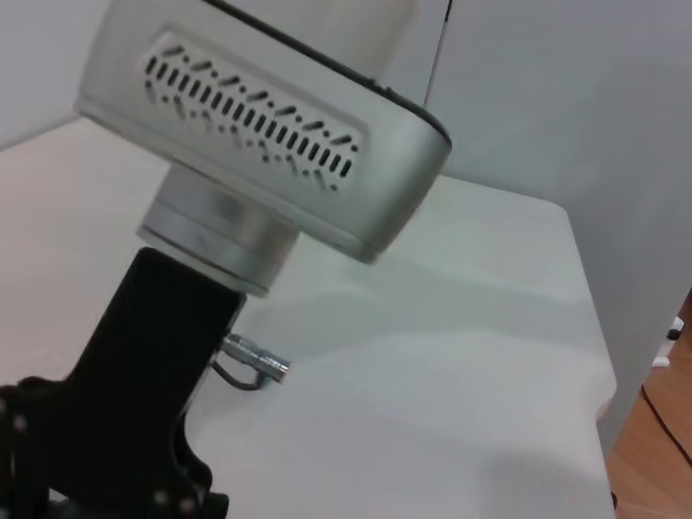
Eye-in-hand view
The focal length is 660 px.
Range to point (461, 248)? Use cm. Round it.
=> Roughly 68cm
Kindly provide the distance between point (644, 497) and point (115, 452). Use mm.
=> Roughly 1613mm
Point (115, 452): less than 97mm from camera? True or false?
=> False
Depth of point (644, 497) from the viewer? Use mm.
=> Roughly 1554mm
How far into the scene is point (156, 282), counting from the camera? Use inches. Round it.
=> Roughly 9in
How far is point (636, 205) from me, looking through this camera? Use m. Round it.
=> Roughly 0.84m
